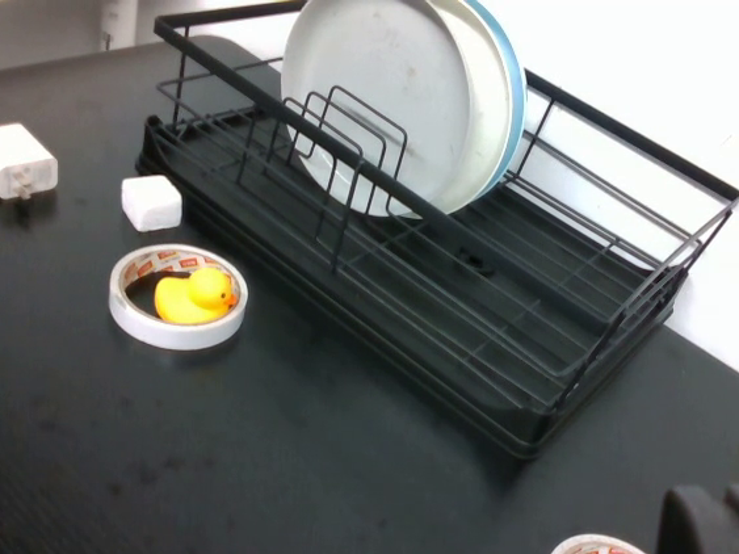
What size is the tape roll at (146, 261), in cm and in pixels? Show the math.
True size: about 9.0 cm
Edges: (109, 297), (247, 297)
Apparent size = 247 - 109 = 138 px
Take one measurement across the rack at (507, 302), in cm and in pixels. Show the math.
True size: about 46.3 cm
Edges: (156, 32), (646, 334)
Apparent size = sqrt((646 - 156)^2 + (334 - 32)^2) = 576 px
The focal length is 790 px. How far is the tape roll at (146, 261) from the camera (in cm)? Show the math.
Depth = focal length * true size / apparent size = 790 * 9.0 / 138 = 51.5 cm
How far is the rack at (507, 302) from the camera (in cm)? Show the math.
Depth = focal length * true size / apparent size = 790 * 46.3 / 576 = 63.5 cm
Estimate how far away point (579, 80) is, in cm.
74.3
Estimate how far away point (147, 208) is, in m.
0.606
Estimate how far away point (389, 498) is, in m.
0.494
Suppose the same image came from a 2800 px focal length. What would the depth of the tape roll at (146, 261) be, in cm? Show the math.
Depth = focal length * true size / apparent size = 2800 * 9.0 / 138 = 182.6 cm
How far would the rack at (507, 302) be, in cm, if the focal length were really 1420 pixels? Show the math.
Depth = focal length * true size / apparent size = 1420 * 46.3 / 576 = 114.1 cm
